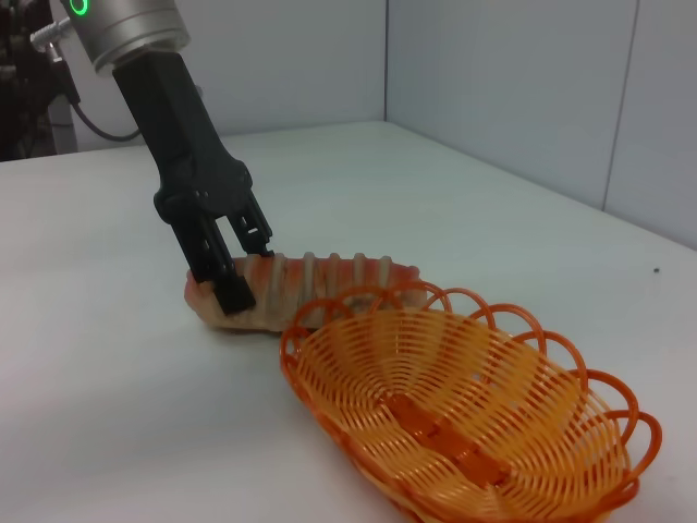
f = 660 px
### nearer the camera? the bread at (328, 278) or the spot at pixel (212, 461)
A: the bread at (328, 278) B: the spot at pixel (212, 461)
B: the spot at pixel (212, 461)

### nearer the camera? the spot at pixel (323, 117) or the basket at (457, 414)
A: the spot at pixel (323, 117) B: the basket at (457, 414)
B: the basket at (457, 414)

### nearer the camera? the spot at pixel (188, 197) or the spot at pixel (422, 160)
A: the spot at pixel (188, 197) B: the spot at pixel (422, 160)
A: the spot at pixel (188, 197)

